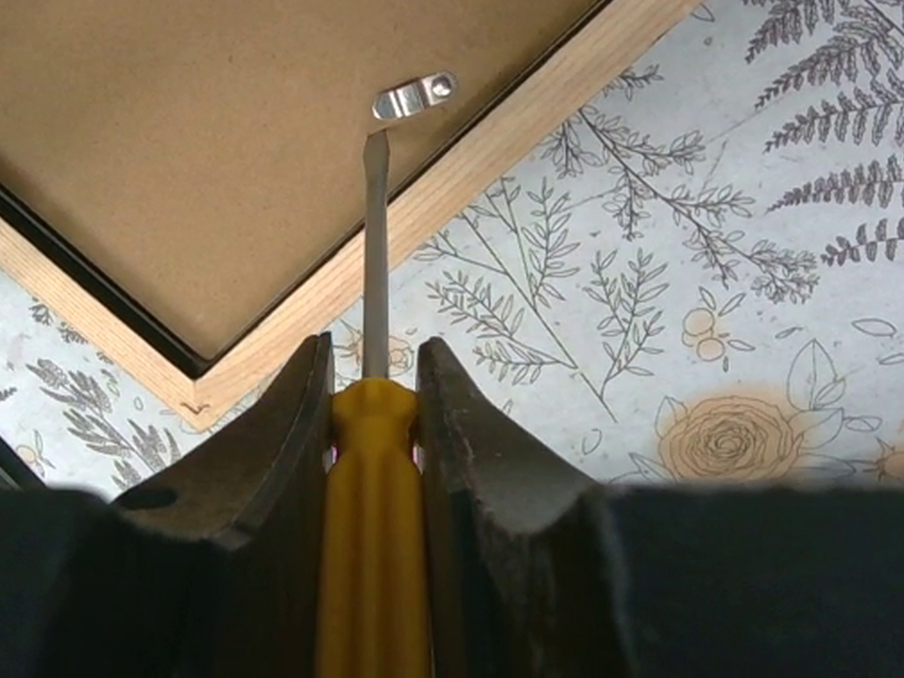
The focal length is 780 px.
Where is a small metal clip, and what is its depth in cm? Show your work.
Location: (426, 92)
Edge pixels: (374, 113), (455, 80)
Size in the image = √((455 - 374)² + (113 - 80)²) = 87 px
True size ≈ 2.3 cm
Depth = focal length · true size / size in the image = 780 · 2.3 / 87 = 20.6 cm
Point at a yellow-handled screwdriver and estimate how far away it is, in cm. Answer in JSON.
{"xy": [375, 607], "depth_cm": 9.6}
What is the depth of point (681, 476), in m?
0.258
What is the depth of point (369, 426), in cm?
11.7
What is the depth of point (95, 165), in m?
0.229
